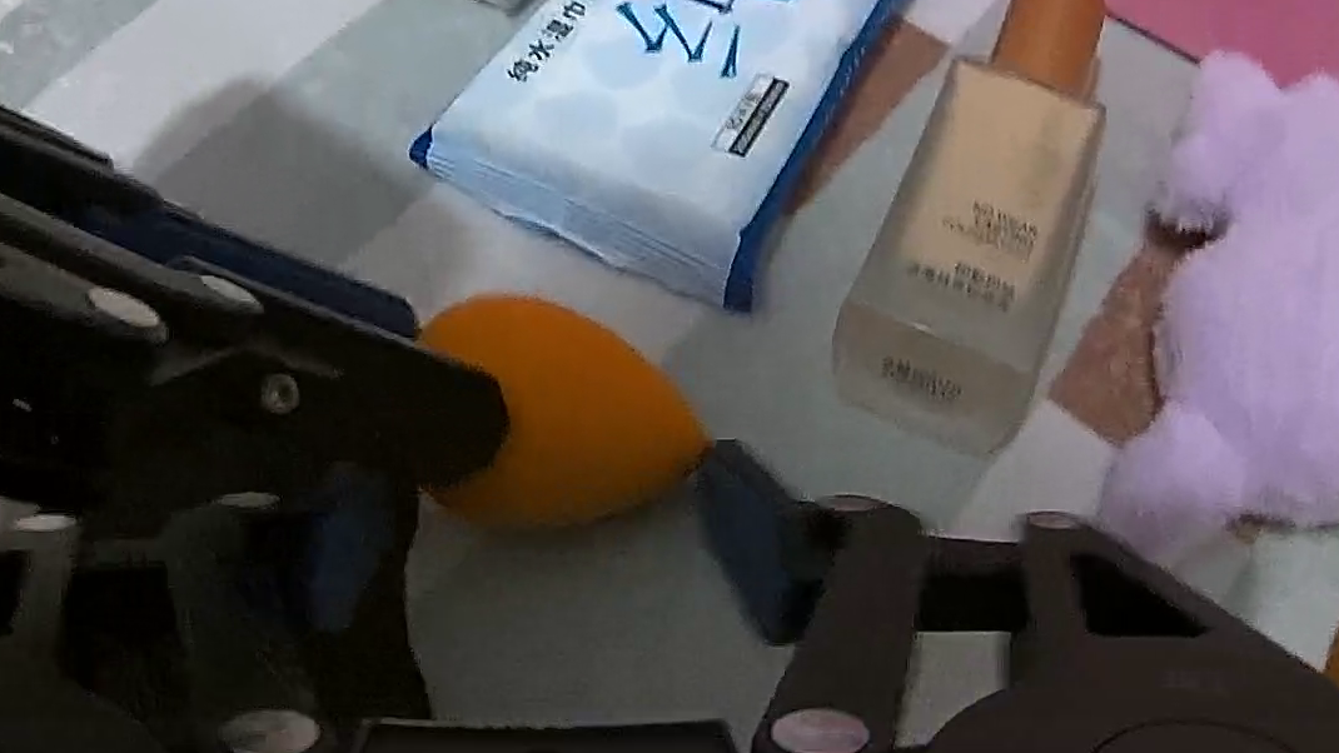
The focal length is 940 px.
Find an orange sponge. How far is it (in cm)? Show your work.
Location: (606, 435)
Opposite edges: (561, 307), (572, 523)
Size in the image = sqrt((572 - 561)^2 + (523 - 307)^2) = 216 px
True size ≈ 3.5 cm
Depth = focal length * true size / size in the image = 940 * 3.5 / 216 = 15.2 cm
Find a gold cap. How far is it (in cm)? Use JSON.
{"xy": [1051, 29], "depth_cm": 17.2}
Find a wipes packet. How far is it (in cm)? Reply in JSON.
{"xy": [655, 114], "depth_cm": 19.0}
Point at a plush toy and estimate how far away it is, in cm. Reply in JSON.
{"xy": [1315, 357], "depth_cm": 11.5}
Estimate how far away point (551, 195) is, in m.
0.191
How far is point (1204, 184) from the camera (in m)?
0.149
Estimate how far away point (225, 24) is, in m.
0.258
